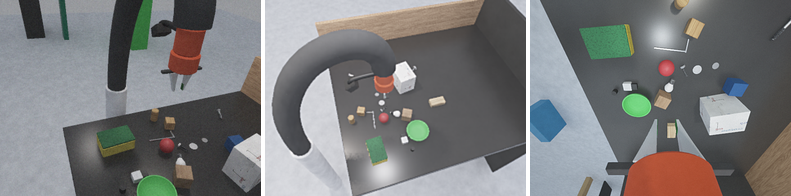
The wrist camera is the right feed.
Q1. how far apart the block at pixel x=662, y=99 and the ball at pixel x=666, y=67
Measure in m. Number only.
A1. 0.096

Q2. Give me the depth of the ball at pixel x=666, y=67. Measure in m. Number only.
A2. 0.274

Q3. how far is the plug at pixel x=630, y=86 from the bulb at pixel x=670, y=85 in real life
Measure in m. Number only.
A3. 0.120

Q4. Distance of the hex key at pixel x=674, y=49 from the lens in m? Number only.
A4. 0.286

